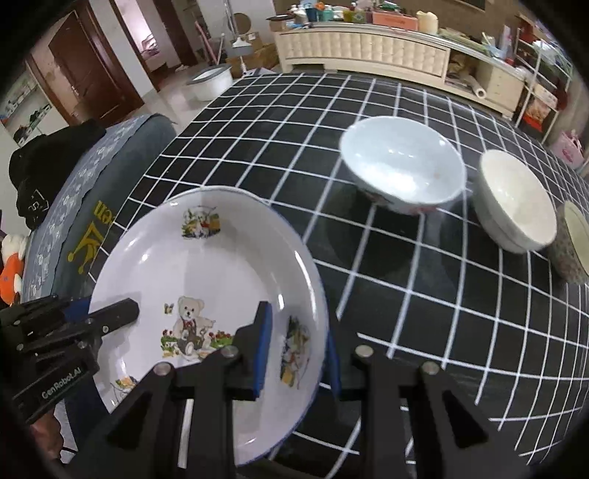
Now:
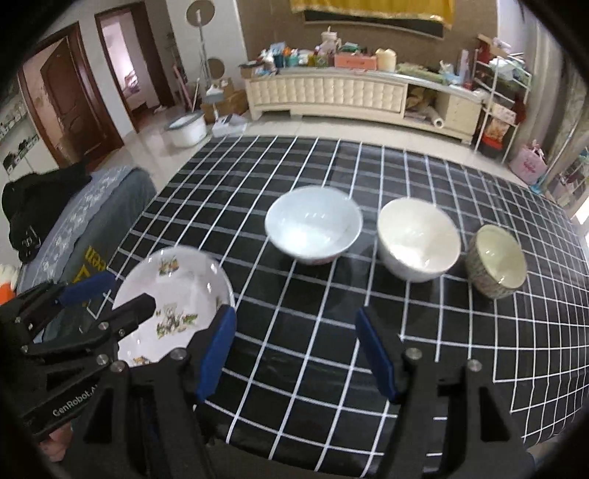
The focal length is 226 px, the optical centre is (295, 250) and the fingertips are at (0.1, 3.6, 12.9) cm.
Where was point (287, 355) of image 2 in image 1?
[367, 342]
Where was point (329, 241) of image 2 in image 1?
[418, 188]
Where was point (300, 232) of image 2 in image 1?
[378, 171]
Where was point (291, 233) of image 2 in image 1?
[368, 171]
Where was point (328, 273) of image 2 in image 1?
[416, 230]
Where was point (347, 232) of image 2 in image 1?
[439, 179]
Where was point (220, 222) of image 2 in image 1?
[263, 158]
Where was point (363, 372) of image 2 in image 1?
[461, 365]
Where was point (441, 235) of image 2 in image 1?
[534, 202]
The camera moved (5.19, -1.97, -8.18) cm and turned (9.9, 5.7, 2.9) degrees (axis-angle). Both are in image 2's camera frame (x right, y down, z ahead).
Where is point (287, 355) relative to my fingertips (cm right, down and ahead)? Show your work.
In image 1: (367, 342)
Lens distortion: too large to triangulate
Estimated depth ≈ 22.8 cm
Right of the camera ≈ -0.9 cm
Down from the camera ≈ 11.5 cm
Offset = (right, down, depth) - fingertips = (-0.9, 11.5, 22.8) - (0.1, 3.6, 12.9) = (-1.0, 7.9, 9.9) cm
If I closed now, would that point be between the fingertips? no
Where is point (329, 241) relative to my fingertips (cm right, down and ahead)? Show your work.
In image 1: (418, 188)
Lens distortion: too large to triangulate
Estimated depth ≈ 29.4 cm
Right of the camera = (x - centre x) * depth / focal length = (329 - 295) * 29.4 / 226 = 4.4 cm
Down from the camera = (y - centre y) * depth / focal length = (241 - 250) * 29.4 / 226 = -1.2 cm
Offset = (right, down, depth) - fingertips = (4.4, -1.2, 29.4) - (0.1, 3.6, 12.9) = (4.3, -4.8, 16.5) cm
If I closed now, would that point be between the fingertips? no
